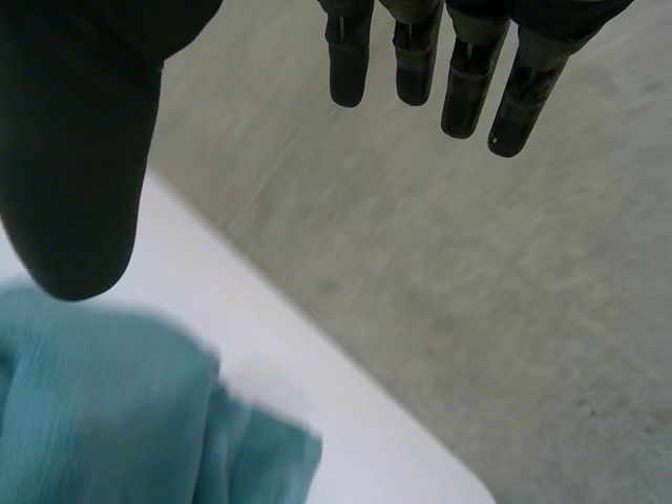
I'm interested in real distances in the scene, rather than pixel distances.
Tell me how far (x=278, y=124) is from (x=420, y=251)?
323mm

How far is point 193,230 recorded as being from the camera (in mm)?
729

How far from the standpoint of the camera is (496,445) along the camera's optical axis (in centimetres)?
67.4

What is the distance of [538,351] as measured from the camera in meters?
0.64

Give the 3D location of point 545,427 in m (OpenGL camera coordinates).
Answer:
(0.337, -0.283, -0.647)

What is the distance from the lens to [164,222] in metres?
0.69

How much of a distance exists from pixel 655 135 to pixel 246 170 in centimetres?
62.1

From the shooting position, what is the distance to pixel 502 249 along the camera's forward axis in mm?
632

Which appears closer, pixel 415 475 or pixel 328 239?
pixel 415 475

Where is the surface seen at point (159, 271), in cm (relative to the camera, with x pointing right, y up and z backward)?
(-24.3, -3.2, -57.9)

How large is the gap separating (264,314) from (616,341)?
1.746 ft

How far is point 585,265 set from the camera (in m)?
0.60

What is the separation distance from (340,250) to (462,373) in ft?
0.93

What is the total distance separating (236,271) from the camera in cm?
71.7

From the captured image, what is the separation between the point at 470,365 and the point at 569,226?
0.26 metres

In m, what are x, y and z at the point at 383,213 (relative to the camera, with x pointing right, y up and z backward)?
(0.084, 0.057, -0.679)

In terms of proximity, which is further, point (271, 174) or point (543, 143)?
point (271, 174)

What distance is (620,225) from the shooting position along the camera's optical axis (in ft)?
1.91

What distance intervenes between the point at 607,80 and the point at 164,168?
29.11 inches

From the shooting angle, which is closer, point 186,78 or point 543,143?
point 543,143

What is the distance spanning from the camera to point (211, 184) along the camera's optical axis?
764mm
